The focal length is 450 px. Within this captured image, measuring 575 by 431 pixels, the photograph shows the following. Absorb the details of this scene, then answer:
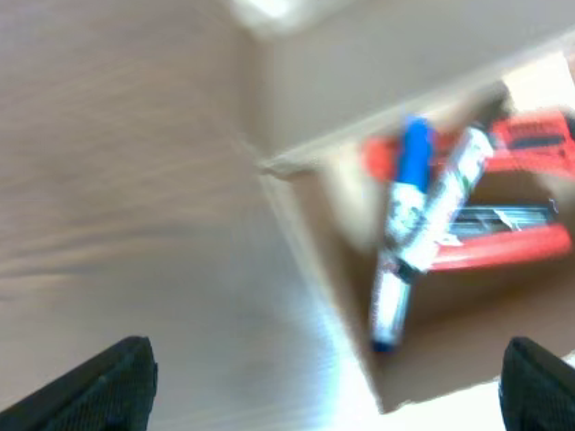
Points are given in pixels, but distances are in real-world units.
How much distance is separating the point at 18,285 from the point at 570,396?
41.2cm

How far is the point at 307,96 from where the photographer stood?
0.25 m

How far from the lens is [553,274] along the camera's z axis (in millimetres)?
295

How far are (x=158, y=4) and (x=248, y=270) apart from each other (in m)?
0.21

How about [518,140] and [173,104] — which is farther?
[173,104]

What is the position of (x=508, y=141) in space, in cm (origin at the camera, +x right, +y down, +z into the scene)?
(14.4, -4.8, 27.8)

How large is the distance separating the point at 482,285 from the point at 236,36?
250 mm

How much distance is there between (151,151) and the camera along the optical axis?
1.127 ft

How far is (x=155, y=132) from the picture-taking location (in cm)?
34.1

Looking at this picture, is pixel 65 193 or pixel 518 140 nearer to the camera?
pixel 518 140

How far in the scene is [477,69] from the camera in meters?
0.21

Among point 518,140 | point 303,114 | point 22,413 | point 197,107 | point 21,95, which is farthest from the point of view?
point 21,95

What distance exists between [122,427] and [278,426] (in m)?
0.29

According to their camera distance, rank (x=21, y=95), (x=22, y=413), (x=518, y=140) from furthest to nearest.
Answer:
(x=21, y=95)
(x=518, y=140)
(x=22, y=413)

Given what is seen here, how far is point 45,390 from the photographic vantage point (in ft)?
0.24

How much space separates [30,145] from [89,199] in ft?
0.21

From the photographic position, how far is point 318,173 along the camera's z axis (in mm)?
314

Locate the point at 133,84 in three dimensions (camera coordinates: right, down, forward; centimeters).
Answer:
(-11.5, -9.9, 33.9)

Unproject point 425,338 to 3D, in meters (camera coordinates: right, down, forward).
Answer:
(0.090, 0.080, 0.285)

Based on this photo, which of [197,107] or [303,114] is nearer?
[303,114]

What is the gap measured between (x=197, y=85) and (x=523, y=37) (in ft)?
0.72

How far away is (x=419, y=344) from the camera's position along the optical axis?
0.28m

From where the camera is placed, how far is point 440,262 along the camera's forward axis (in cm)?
27.7
